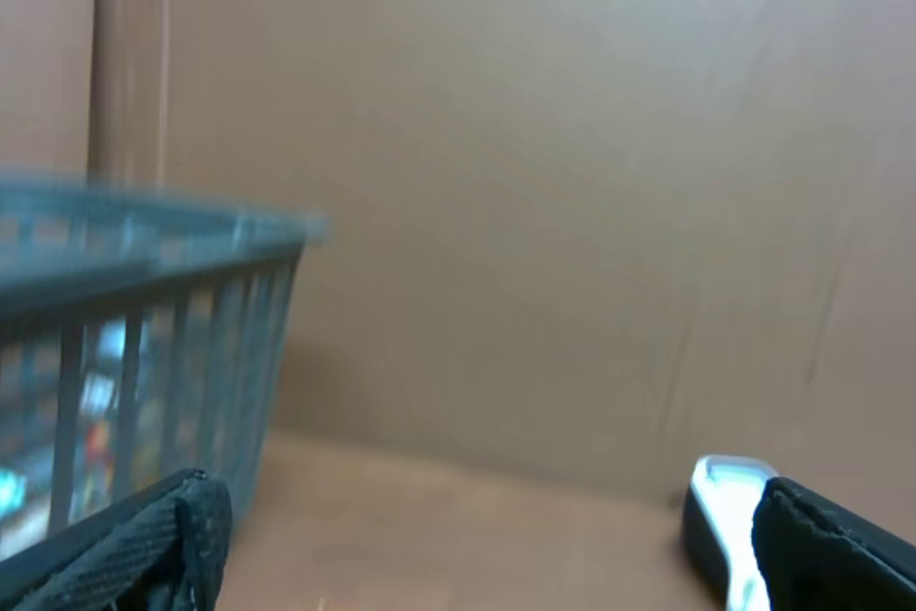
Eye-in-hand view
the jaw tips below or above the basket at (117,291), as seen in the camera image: below
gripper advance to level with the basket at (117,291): 143 millimeters
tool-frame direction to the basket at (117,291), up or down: down
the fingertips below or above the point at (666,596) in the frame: above
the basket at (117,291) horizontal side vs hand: left
